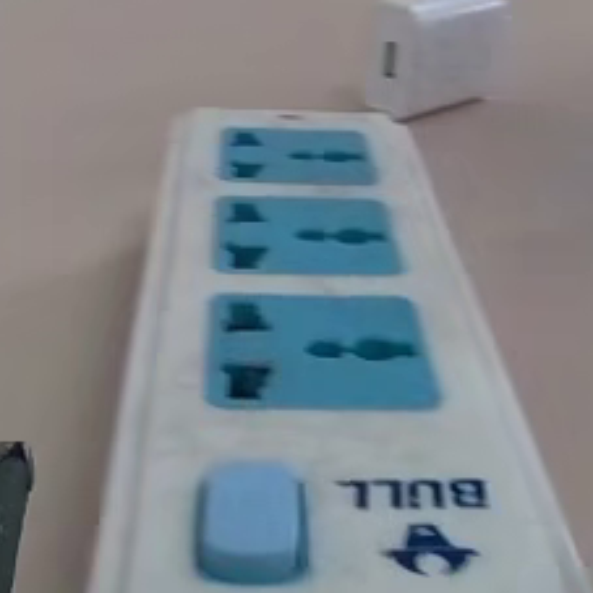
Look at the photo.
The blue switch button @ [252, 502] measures 1.2 centimeters across.
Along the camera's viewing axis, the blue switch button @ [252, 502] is 12.3 centimeters out.
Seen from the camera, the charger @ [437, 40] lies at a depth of 33.1 centimeters.
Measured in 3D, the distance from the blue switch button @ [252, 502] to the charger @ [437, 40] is 25.2 centimeters.
